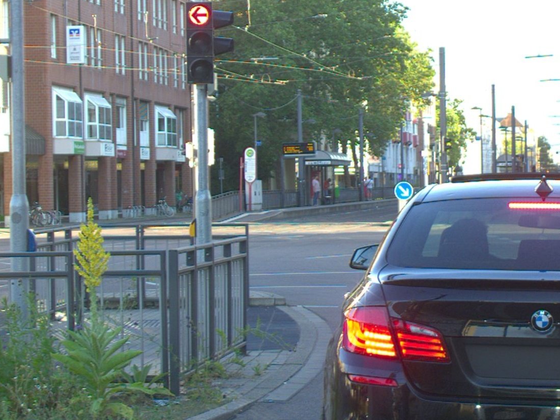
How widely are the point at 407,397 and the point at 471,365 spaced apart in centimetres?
28

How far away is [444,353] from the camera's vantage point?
22.2 feet

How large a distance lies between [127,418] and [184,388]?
1.17 meters

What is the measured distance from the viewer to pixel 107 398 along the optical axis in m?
10.2

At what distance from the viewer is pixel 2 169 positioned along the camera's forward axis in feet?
238

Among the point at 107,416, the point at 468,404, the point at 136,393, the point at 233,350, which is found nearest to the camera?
the point at 468,404

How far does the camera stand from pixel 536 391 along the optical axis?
660 cm

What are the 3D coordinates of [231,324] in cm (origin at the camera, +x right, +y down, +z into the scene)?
(-35, 84, 1282)

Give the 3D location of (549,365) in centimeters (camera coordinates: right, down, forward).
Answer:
(102, 59, 660)

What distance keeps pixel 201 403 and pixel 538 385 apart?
16.2 feet

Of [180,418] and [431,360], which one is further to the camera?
[180,418]

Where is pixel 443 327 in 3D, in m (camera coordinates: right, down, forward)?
(0.63, 0.45, 6.69)

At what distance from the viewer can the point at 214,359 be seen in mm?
12215

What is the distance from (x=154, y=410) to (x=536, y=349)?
191 inches

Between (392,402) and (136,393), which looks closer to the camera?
(392,402)

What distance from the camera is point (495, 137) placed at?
260 feet

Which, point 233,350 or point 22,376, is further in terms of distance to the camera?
point 233,350

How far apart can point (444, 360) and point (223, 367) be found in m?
5.29

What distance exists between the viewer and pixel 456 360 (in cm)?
664

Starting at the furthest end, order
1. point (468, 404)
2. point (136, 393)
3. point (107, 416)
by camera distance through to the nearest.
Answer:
point (136, 393) → point (107, 416) → point (468, 404)

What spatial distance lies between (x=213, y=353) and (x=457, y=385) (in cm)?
566

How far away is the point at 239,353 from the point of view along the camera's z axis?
41.0ft

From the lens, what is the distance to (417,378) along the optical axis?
669 cm
